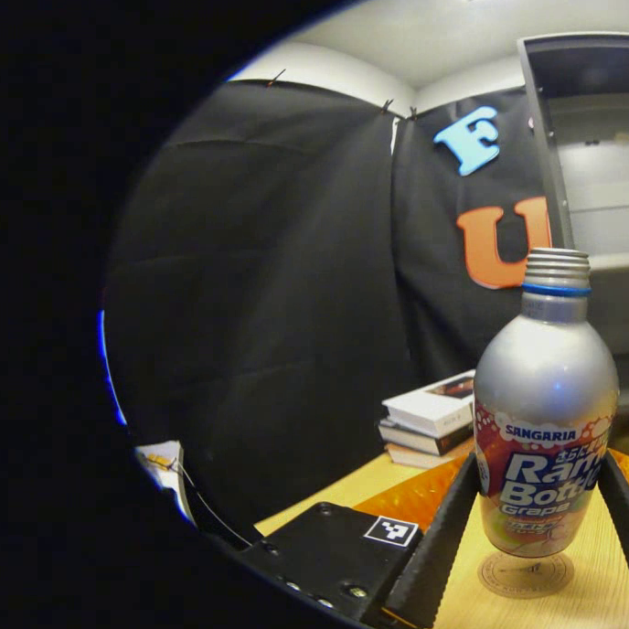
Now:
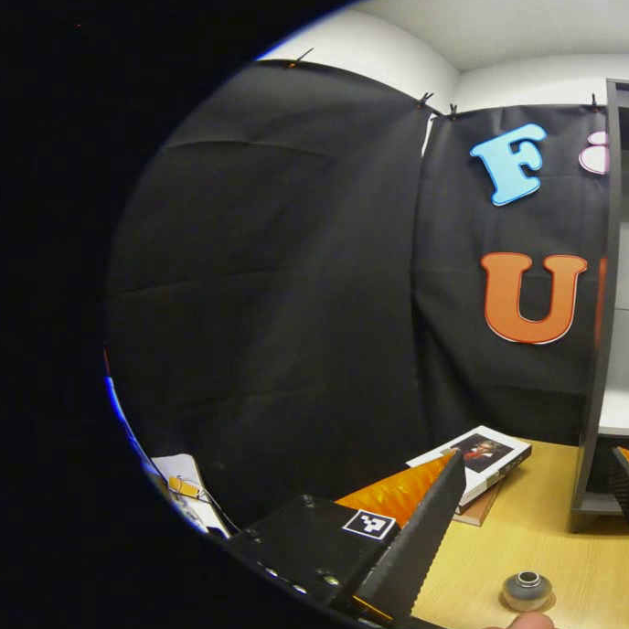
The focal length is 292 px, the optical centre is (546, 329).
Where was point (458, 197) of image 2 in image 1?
[428, 176]
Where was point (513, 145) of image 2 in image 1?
[470, 126]
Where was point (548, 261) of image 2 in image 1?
[517, 206]
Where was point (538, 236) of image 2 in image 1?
[504, 190]
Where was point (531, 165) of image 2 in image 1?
[488, 138]
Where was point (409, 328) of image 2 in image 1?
[396, 296]
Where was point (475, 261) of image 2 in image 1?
[451, 223]
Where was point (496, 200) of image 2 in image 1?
[463, 171]
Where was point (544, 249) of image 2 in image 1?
[512, 198]
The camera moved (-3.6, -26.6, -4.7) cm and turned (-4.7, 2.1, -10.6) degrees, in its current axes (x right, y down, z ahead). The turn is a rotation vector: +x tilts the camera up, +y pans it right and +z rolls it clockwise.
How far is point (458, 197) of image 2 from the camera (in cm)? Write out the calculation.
Same point in image 1: (428, 176)
Lens distortion: too large to triangulate
Estimated depth ≈ 81.5 cm
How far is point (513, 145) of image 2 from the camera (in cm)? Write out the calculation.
Same point in image 1: (470, 126)
Lens distortion: too large to triangulate
Estimated depth ≈ 78.3 cm
